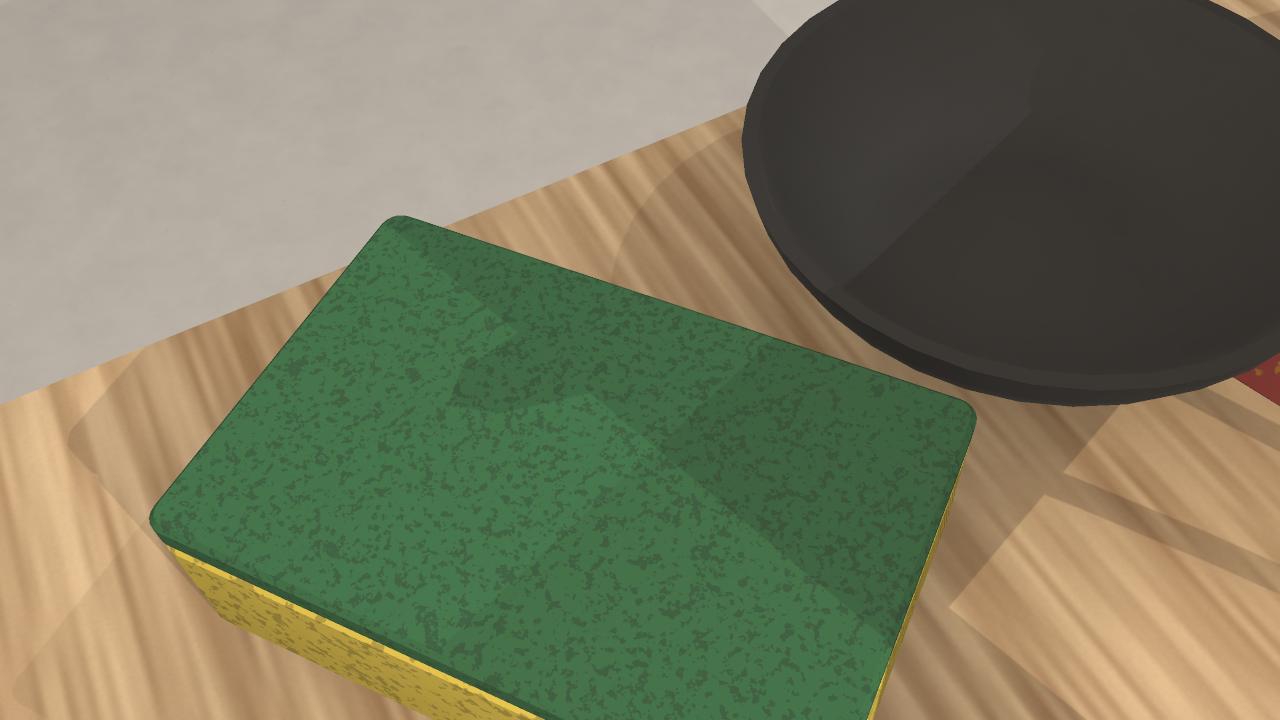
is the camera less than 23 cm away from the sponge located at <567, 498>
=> yes
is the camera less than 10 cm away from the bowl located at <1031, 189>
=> no
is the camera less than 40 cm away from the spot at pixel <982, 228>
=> yes
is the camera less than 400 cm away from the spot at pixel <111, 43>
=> yes
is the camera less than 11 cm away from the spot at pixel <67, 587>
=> no
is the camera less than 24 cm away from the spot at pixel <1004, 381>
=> yes
